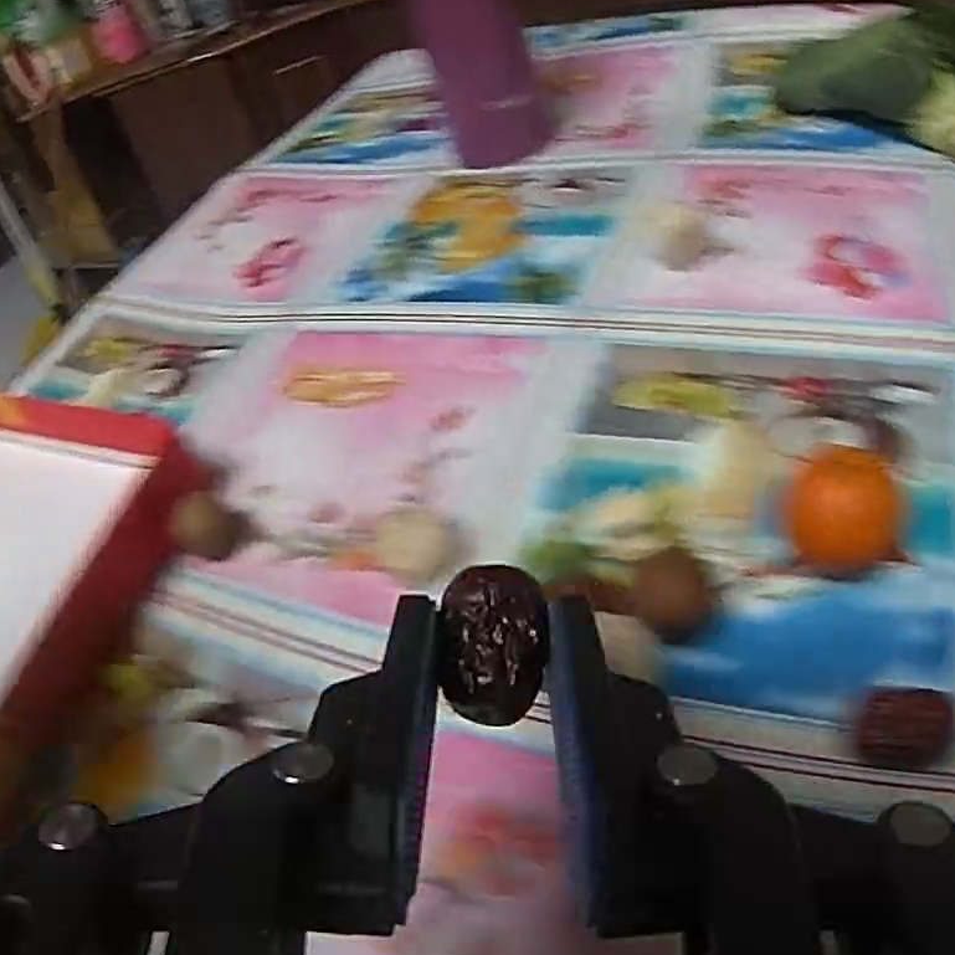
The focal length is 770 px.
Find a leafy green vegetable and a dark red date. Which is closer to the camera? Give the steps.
Leafy green vegetable: pixel (894, 72), depth: about 31.4 cm
Dark red date: pixel (493, 643), depth: about 11.8 cm
Depths: 11.8 < 31.4
Closer to the camera: dark red date
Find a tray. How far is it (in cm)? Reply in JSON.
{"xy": [0, 569], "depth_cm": 25.4}
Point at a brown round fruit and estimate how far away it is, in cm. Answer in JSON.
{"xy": [677, 588], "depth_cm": 16.9}
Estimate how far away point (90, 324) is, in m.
0.39
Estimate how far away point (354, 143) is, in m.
0.49
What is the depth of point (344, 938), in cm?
14.3
